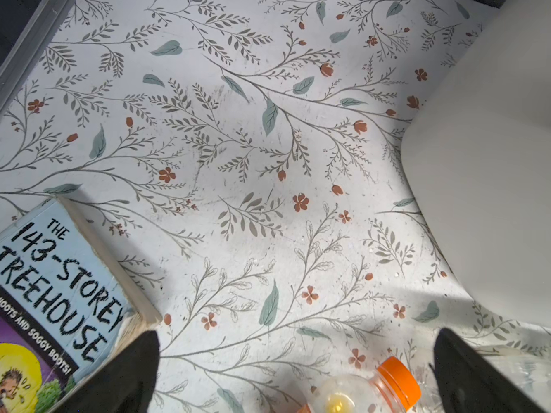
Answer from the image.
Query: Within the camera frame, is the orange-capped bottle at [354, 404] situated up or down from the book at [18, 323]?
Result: Down.
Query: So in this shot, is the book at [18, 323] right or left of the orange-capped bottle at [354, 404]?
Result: Left.
